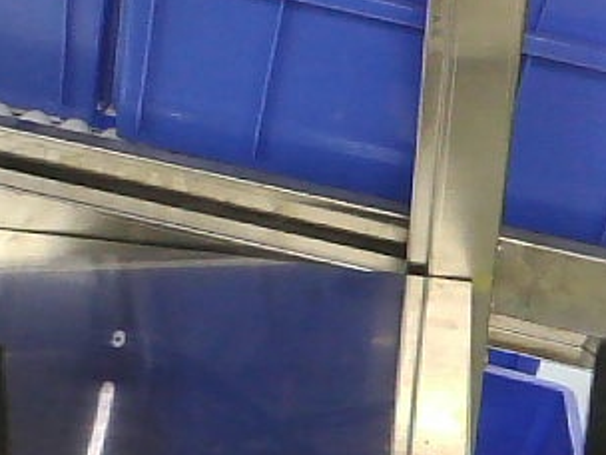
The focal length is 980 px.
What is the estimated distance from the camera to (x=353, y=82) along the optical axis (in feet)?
2.528

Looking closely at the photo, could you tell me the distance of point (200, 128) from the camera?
0.813 metres

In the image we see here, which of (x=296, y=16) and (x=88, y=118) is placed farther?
(x=88, y=118)

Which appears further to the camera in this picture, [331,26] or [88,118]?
[88,118]

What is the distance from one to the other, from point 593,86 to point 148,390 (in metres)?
0.402

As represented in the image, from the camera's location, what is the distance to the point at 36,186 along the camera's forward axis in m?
0.768

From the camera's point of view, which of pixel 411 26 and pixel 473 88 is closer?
pixel 473 88

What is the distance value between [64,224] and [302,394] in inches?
10.62

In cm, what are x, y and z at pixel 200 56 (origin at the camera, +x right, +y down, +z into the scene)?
(-8.2, -13.7, 78.3)

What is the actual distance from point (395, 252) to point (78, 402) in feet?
0.938

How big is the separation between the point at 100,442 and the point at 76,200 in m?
0.260

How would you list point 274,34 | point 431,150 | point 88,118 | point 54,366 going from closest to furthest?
point 54,366 → point 431,150 → point 274,34 → point 88,118

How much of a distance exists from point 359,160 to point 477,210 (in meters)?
0.133

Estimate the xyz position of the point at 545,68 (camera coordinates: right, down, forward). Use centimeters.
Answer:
(18.4, -12.1, 74.5)

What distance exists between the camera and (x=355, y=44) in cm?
75.5

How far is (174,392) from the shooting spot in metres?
0.597

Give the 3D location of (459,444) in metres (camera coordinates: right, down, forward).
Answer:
(0.088, 0.122, 0.566)

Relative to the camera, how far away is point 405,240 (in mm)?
760

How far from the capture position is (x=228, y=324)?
2.176ft

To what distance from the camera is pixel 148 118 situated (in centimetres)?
81.8

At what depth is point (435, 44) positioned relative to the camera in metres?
0.655

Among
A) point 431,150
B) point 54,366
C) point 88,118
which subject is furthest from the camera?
point 88,118

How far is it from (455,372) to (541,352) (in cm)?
21.0
